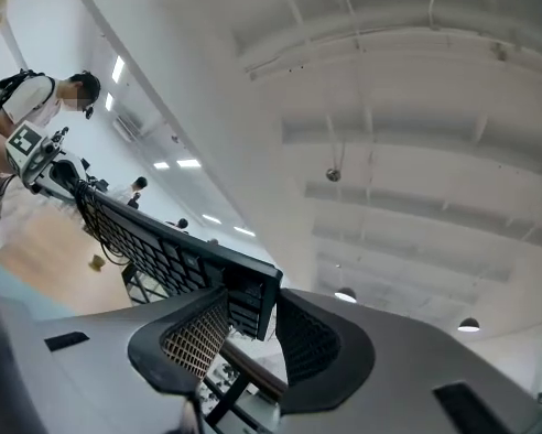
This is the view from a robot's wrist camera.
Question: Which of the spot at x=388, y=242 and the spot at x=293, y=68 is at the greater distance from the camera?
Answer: spot at x=388, y=242

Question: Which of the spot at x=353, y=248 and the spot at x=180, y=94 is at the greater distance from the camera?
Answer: spot at x=353, y=248

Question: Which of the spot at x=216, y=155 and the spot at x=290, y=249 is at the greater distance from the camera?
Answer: spot at x=290, y=249

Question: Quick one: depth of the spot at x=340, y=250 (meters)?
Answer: 4.61

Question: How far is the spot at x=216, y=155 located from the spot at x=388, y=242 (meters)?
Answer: 4.08

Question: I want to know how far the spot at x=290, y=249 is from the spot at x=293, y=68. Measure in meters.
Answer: 4.02

